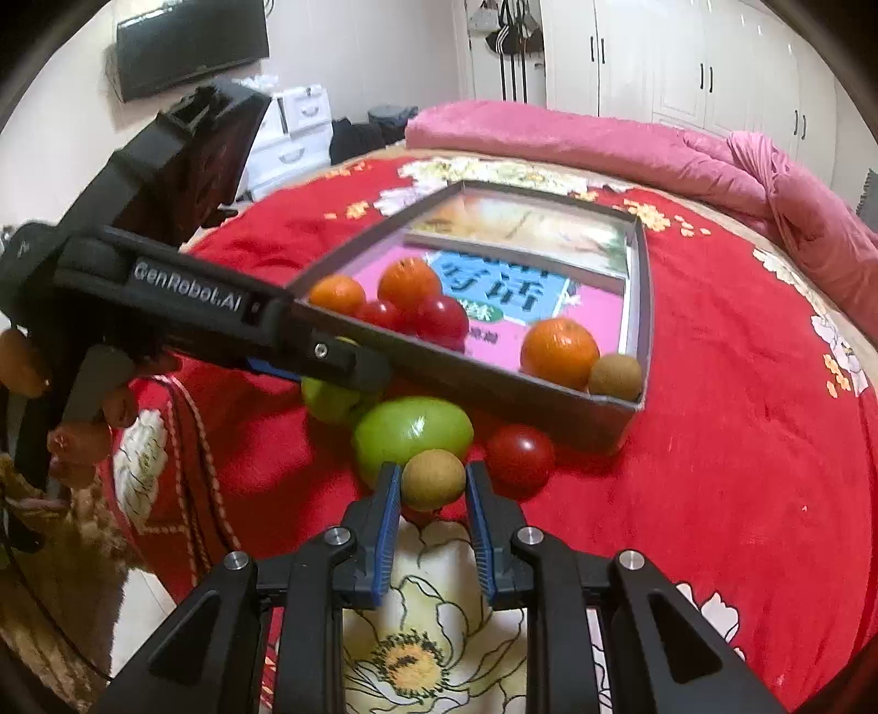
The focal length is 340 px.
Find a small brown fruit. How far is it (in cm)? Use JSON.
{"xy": [434, 478], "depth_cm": 11.1}
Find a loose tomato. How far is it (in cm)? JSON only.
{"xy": [519, 456], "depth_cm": 13.8}
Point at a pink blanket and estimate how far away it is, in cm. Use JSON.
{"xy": [604, 143], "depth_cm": 51.4}
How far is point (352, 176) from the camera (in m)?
0.506
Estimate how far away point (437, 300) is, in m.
0.186
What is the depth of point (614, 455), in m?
0.145
